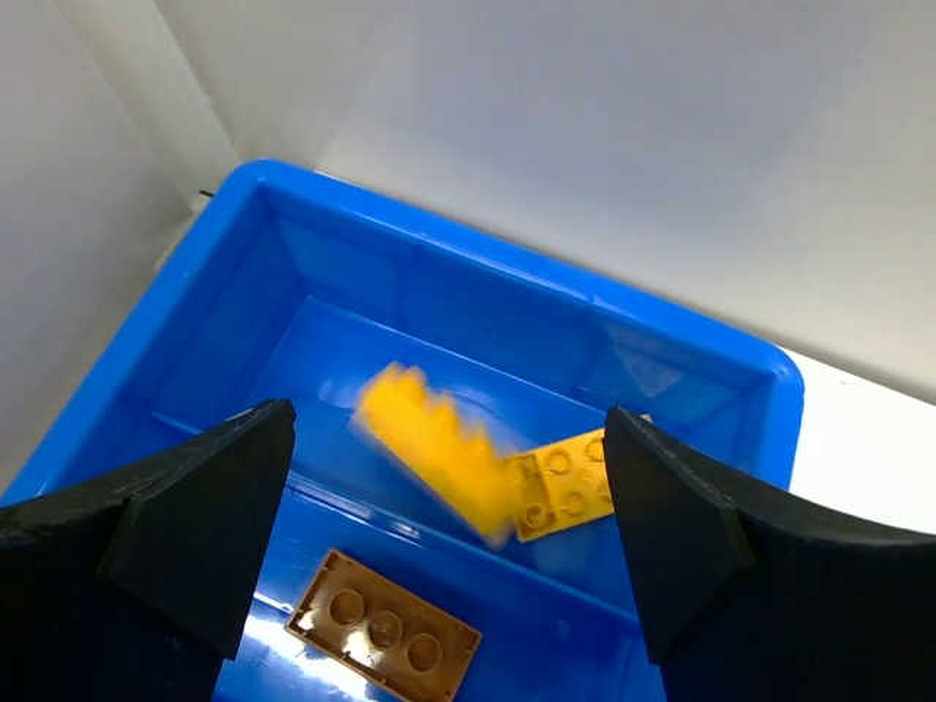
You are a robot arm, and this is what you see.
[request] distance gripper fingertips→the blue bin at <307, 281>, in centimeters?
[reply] 12.9 centimetres
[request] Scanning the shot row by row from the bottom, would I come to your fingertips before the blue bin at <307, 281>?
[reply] yes
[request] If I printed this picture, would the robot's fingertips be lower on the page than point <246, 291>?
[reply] yes
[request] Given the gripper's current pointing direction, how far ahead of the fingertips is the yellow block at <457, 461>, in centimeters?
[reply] 1.7 centimetres
